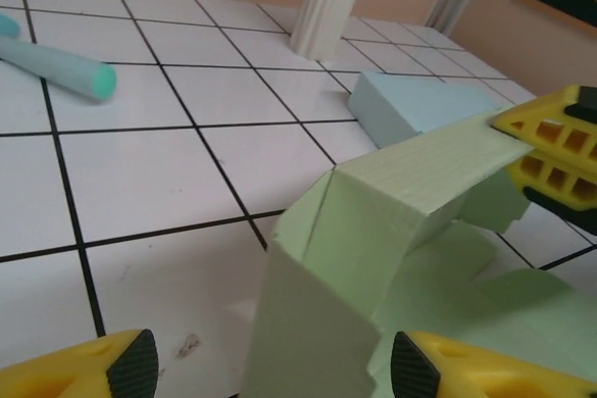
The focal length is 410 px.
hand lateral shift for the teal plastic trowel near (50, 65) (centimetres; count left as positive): +16.0
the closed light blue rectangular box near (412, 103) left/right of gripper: right
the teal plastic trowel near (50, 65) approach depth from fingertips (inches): 9.1
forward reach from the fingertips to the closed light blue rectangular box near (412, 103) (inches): 11.7
